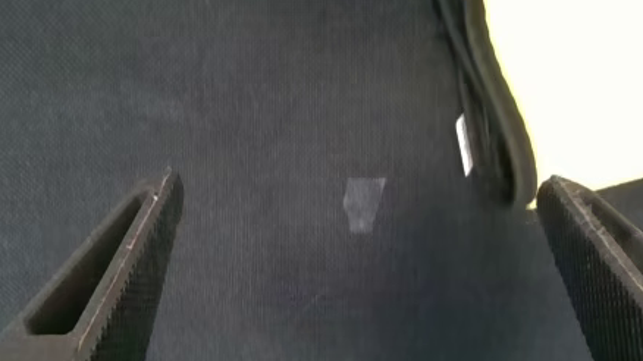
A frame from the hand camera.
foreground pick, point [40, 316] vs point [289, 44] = point [40, 316]
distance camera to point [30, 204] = 21.2cm
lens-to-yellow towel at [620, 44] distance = 21.7cm
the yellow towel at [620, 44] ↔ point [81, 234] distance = 26.0cm
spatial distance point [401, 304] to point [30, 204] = 18.1cm
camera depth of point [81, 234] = 21.6cm
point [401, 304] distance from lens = 23.6cm
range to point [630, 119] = 22.3cm
